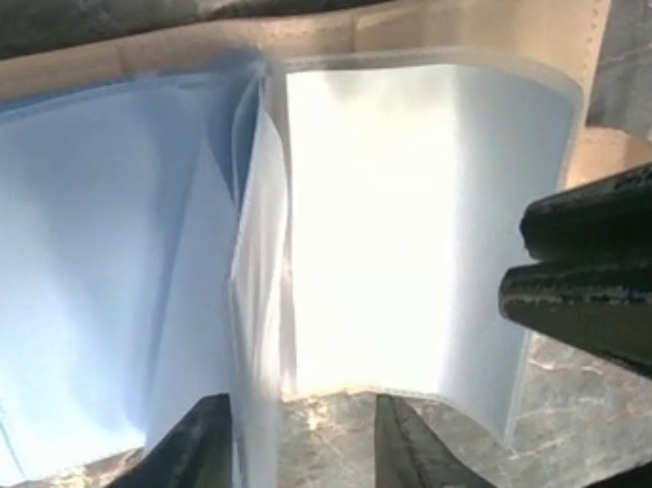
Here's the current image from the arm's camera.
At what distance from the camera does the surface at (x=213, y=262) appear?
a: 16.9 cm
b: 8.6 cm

a: 16.9 cm

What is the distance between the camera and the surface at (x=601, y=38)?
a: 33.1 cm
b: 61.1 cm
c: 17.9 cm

c: 17.9 cm

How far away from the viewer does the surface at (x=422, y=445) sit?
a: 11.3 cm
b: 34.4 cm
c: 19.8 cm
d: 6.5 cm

a: 11.3 cm

